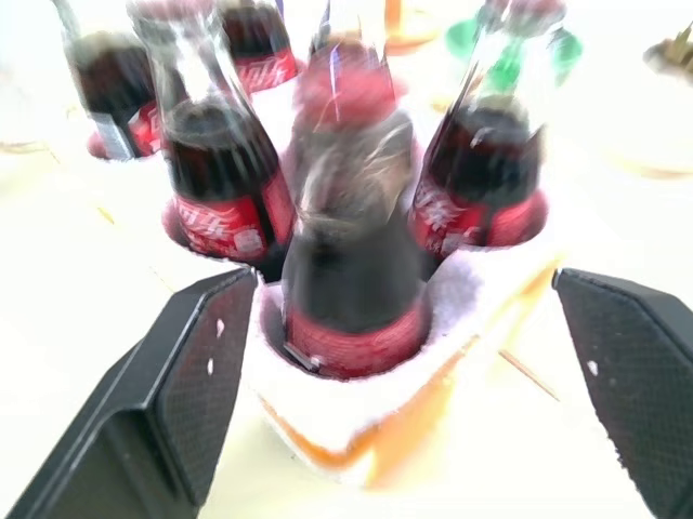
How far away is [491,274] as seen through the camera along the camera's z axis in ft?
0.55

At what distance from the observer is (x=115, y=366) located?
2.46 inches

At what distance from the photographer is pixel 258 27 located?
24.9 cm

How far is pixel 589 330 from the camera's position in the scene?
0.290ft

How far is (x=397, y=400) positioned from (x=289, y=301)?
4.9 centimetres

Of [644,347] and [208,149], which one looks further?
[208,149]

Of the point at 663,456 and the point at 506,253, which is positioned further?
the point at 506,253

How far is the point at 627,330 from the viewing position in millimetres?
76

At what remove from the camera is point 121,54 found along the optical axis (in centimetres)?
20.5

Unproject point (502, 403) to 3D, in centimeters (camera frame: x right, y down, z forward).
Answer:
(9.2, 8.3, 24.2)

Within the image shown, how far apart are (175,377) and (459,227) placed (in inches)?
5.66

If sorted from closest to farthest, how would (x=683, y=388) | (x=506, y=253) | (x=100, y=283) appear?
(x=683, y=388), (x=506, y=253), (x=100, y=283)

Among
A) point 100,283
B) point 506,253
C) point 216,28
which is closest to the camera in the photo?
point 216,28

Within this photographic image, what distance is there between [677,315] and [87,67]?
0.25m

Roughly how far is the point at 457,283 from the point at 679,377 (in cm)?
10.7

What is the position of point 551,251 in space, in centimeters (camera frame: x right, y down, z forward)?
(8.7, -0.3, 17.6)

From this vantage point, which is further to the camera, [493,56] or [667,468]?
[493,56]

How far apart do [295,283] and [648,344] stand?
0.294ft

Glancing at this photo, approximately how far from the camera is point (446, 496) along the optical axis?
212mm

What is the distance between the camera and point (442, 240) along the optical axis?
188 millimetres

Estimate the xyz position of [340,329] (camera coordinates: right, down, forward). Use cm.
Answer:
(0.0, 2.3, 14.0)

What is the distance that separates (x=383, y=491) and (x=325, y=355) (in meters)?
0.11

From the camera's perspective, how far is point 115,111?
0.703 feet
